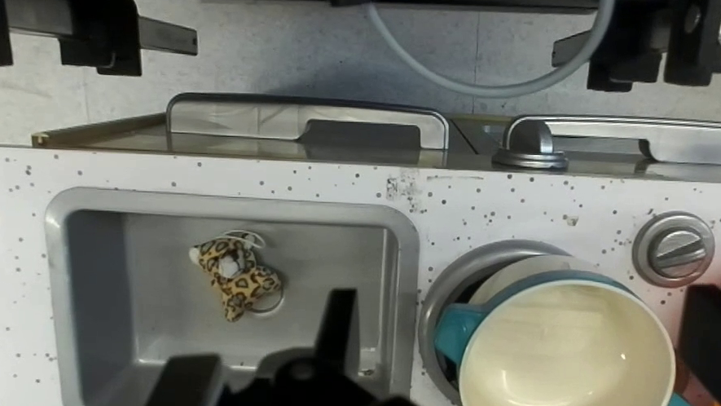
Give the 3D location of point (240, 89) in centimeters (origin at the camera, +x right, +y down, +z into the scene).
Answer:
(-18.6, -17.8, 97.9)

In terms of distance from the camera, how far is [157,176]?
16.22 inches

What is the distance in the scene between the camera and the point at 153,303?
1.697ft

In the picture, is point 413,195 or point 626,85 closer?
point 626,85

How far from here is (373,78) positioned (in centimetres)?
95.2

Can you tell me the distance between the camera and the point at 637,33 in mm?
268

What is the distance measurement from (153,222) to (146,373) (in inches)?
5.23

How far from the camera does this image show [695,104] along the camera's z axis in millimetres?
915

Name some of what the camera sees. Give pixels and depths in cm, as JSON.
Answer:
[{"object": "bowl", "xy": [561, 353], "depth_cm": 40.0}]

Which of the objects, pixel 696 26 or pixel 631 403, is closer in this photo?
pixel 696 26

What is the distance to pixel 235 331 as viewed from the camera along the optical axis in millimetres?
519

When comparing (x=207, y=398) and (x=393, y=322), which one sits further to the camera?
(x=393, y=322)

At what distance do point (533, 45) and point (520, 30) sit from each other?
0.03 meters

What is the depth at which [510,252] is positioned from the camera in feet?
1.31

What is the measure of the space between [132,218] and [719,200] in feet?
1.43

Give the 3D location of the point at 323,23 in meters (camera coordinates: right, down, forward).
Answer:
(-0.053, -0.273, 0.939)

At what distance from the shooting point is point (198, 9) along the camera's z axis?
37.58 inches

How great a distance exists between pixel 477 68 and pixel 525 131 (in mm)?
520
